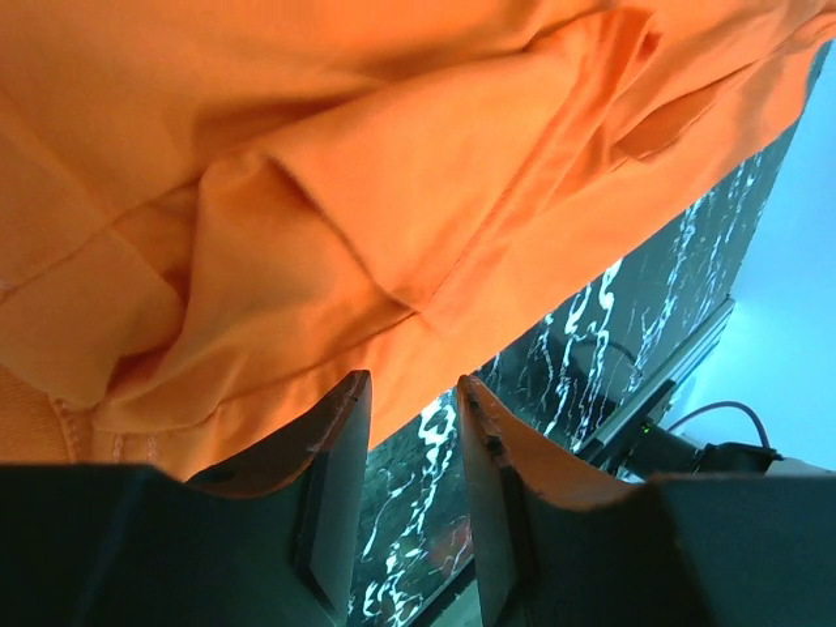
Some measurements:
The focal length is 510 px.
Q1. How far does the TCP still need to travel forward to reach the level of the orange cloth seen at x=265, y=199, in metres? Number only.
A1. 0.014

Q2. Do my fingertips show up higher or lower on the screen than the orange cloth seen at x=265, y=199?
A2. lower

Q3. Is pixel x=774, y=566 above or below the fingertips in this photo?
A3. below

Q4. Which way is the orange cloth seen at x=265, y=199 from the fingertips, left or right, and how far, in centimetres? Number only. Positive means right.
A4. -3.3

